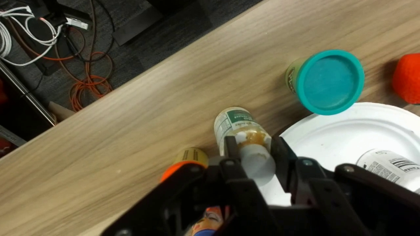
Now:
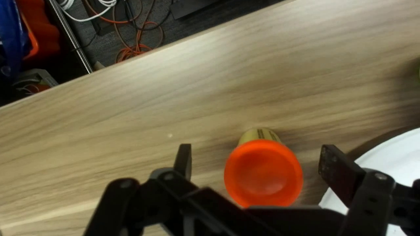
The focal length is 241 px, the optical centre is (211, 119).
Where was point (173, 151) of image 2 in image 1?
[124, 183]
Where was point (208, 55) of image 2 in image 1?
[132, 102]
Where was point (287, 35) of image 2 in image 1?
[188, 76]
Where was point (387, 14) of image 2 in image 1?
[252, 49]
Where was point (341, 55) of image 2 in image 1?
[231, 83]
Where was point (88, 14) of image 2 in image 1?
[30, 56]
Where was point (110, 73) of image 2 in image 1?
[55, 132]
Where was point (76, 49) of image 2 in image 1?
[26, 94]
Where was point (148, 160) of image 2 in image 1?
[106, 195]
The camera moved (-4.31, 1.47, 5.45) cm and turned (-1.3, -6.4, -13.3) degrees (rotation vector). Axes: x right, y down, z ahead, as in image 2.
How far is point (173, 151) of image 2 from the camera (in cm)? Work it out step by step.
Match in image 1: (124, 183)
Lens distortion: small
With the camera's turn undone = (124, 183) rotated by (1.3, 6.4, 13.3) degrees = (142, 157)
Parallax in x = 142 - 173 = -31 px
Pixels from centre = 142 - 211 = -69 px
Depth = (focal length * move right - pixels from centre * move ahead) / parallax = (241 * (-4.31) - (-69) * 5.45) / (-31) = (-1038.71 - (-376.05)) / (-31) = -662.66 / (-31) = 21.4 cm
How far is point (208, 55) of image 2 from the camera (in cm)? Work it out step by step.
Match in image 1: (132, 102)
Lens distortion: small
With the camera's turn undone = (132, 102) rotated by (1.3, 6.4, 13.3) degrees = (167, 83)
Parallax in x = 167 - 208 = -41 px
Pixels from centre = 167 - 211 = -44 px
Depth = (focal length * move right - pixels from centre * move ahead) / parallax = (241 * (-4.31) - (-44) * 5.45) / (-41) = (-1038.71 - (-239.8)) / (-41) = -798.91 / (-41) = 19.5 cm
